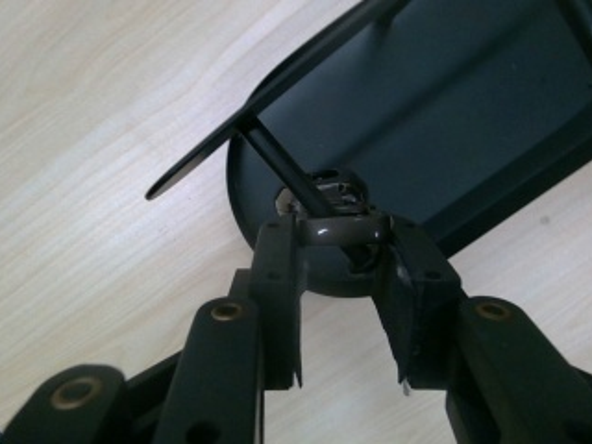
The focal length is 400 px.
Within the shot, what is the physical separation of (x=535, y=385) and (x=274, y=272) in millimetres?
46

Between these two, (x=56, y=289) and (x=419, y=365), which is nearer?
(x=419, y=365)

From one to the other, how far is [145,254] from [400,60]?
209mm

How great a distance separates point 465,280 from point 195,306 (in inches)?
7.44

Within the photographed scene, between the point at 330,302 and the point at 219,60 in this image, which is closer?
the point at 219,60

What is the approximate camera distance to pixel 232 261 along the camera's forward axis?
27.3 cm

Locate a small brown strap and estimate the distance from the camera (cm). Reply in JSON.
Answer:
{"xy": [343, 230], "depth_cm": 10.4}

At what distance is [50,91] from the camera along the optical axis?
25.3 centimetres

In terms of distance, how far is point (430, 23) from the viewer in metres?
0.246

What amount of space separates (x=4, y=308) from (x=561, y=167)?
38.9 cm

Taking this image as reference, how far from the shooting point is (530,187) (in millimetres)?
262

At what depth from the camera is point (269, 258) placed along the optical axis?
85 mm

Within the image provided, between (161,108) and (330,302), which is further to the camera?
(330,302)

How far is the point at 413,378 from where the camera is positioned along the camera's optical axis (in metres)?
0.081

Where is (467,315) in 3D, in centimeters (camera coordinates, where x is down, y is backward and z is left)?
(1.6, -7.0, -3.0)

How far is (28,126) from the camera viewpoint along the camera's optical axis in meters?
0.256

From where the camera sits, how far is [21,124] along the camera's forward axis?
10.09 inches

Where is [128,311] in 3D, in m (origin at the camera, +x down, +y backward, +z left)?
(0.063, -0.279, 0.117)
